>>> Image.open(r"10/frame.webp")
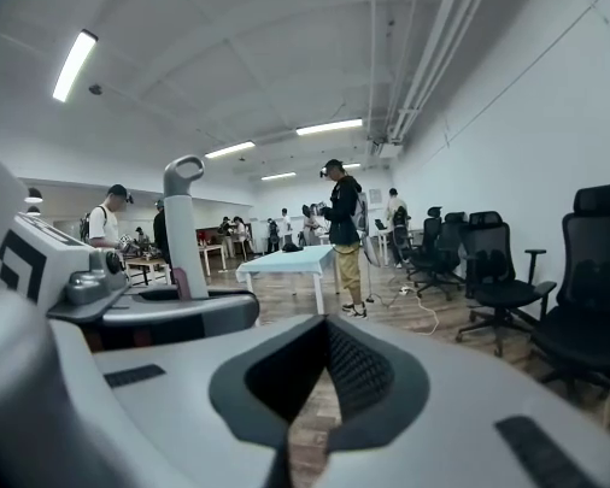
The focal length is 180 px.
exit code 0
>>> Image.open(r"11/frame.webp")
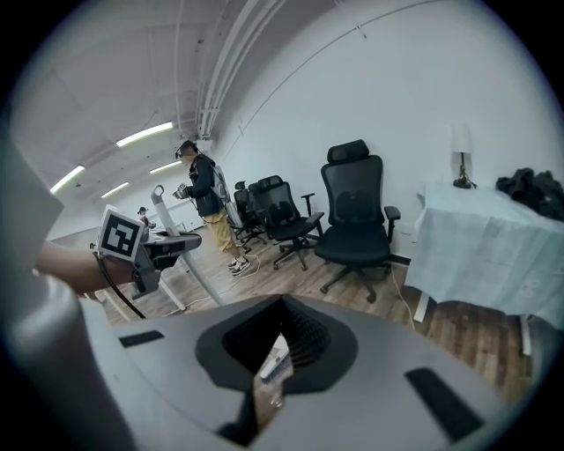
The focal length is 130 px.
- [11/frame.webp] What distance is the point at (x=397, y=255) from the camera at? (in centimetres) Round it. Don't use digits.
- One hundred three centimetres
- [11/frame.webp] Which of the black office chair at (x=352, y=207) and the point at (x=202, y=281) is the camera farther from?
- The black office chair at (x=352, y=207)
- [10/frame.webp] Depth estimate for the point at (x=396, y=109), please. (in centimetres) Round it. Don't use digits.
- Two hundred fifty-seven centimetres
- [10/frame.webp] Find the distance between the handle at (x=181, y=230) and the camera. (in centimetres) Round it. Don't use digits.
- Thirteen centimetres
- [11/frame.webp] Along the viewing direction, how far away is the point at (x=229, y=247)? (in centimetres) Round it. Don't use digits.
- One hundred fifty-four centimetres
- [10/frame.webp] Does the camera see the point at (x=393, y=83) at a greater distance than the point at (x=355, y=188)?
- Yes
